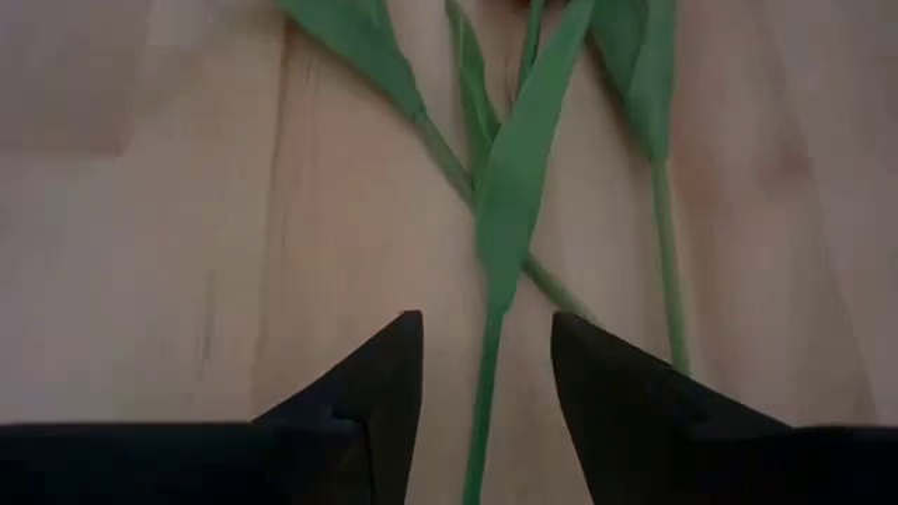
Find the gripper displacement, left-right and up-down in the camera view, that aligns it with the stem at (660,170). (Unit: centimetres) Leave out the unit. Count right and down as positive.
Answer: [+6.2, -3.0]
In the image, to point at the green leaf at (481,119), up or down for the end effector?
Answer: up
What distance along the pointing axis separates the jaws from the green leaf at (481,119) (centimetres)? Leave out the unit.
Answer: 6.8
